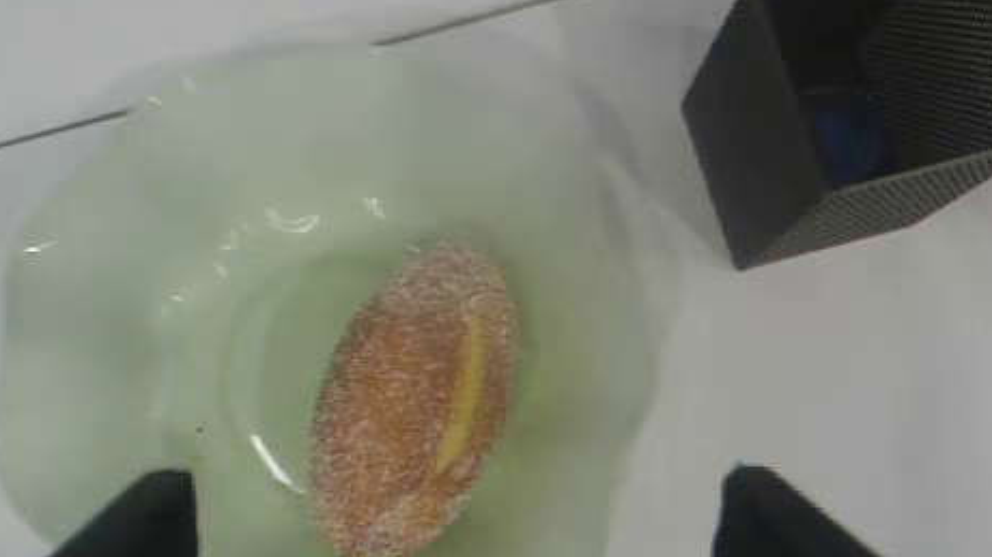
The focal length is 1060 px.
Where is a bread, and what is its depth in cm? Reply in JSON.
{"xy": [409, 413], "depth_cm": 33.0}
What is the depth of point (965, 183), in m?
0.339
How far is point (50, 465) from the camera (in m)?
0.347
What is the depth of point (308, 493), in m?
0.346
